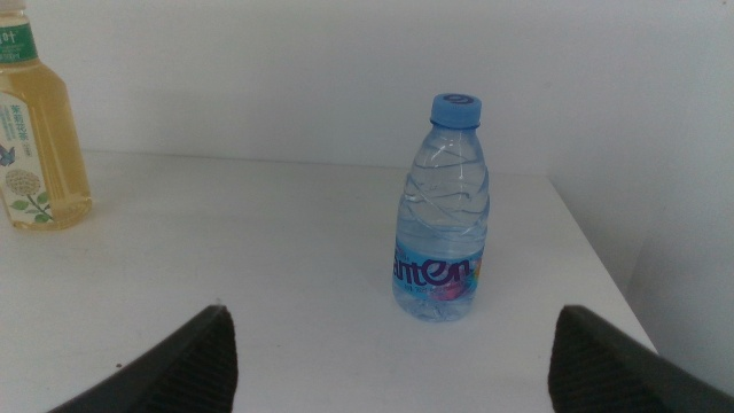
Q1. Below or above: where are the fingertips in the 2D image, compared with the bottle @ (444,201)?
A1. below

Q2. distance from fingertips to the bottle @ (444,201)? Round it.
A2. 24 cm

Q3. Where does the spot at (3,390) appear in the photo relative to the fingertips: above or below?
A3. below

